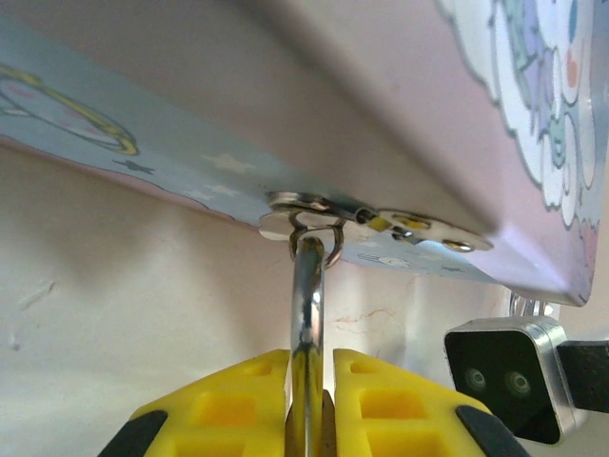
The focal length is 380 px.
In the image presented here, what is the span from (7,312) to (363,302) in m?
0.117

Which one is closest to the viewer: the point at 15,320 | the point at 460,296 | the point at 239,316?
the point at 15,320

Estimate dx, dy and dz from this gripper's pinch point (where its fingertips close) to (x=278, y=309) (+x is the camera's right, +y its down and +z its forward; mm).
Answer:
(-10, -9, 25)

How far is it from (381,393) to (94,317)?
0.061 metres

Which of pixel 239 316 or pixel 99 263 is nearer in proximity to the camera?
pixel 99 263

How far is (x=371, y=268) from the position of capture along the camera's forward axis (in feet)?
0.514

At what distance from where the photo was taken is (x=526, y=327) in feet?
0.455

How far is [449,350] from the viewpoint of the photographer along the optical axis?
0.539 ft

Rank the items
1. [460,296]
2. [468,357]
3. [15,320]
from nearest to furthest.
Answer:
[15,320] → [468,357] → [460,296]

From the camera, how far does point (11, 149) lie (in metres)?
0.067

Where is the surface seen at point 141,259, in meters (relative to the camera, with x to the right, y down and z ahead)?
(-0.038, 0.007, 0.086)

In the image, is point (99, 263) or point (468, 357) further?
point (468, 357)

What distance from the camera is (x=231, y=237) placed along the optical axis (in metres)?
0.104

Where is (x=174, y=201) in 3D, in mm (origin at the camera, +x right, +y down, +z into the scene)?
(-31, -6, 89)

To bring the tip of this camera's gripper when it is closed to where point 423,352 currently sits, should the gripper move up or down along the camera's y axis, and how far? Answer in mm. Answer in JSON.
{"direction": "down", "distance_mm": 32}

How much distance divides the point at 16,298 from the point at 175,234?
34 millimetres

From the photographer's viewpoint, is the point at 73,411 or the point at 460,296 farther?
the point at 460,296

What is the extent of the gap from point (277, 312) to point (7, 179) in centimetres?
7.7

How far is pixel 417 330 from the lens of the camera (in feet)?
0.629

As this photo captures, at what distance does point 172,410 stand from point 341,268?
3.43 inches

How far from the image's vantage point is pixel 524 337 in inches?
5.37

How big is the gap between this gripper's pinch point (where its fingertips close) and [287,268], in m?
0.036

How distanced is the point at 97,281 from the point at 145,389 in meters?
0.029

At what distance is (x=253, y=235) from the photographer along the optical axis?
0.360 ft

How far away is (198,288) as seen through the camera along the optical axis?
97 mm

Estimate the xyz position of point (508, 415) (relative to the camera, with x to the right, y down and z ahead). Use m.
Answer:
(0.077, 0.071, 0.141)

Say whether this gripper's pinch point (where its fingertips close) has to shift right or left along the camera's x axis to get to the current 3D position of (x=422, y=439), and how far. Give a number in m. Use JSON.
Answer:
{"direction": "right", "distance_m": 0.017}
